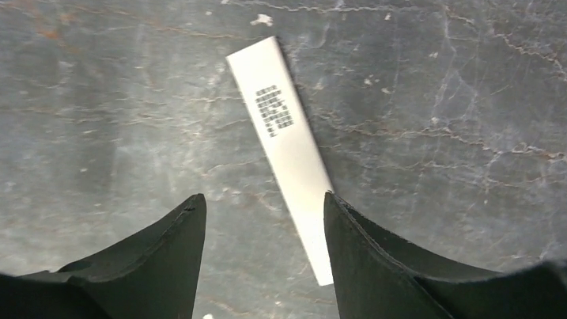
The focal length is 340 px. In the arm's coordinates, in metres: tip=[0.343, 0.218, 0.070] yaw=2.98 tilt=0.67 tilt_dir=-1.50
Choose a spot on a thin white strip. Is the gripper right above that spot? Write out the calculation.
Thin white strip: at (285, 141)
Going straight down, the gripper lands at: (282, 168)
Gap right in the picture ≈ 0.002 m
Gap up in the picture ≈ 0.017 m
Picture right, in the arm's axes = (cos(yaw), sin(yaw)) = (cos(2.98), sin(2.98)) = (-0.987, 0.161)
Picture up, in the arm's axes = (-sin(yaw), cos(yaw)) = (-0.161, -0.987)
Move = gap right × picture right + gap up × picture up = 0.002 × (-0.987, 0.161) + 0.017 × (-0.161, -0.987) = (-0.005, -0.016) m
Target = tip + move = (0.343, 0.218) + (-0.005, -0.016) = (0.338, 0.202) m
Length of the move = √((-0.005)² + (-0.016)²) = 0.017 m
Lined up (within 0.02 m)? 0.017 < 0.02, so yes
